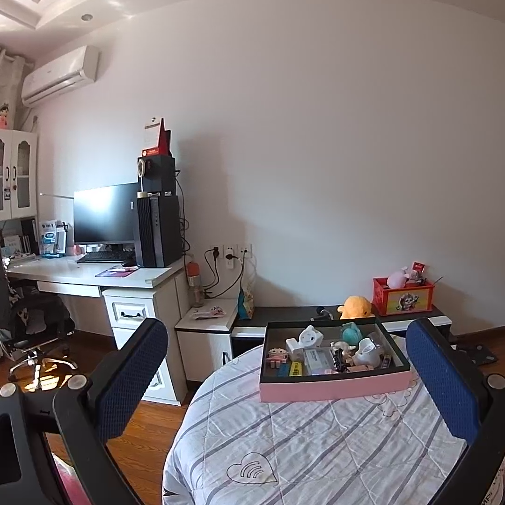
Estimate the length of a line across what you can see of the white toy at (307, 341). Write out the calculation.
True span ≈ 8.0 cm
Endpoints: (289, 353), (321, 333)
Span in pixels = sqrt((321 - 289)^2 + (353 - 333)^2) = 38 px
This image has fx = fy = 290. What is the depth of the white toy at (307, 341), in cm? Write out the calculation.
Depth = focal length * true span / span in pixels = 290 * 8.0 / 38 = 61.1 cm
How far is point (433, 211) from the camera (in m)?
1.64
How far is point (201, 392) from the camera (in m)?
0.48
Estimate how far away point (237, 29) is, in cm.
153.6
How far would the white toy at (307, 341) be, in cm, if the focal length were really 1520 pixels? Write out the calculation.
Depth = focal length * true span / span in pixels = 1520 * 8.0 / 38 = 320.0 cm
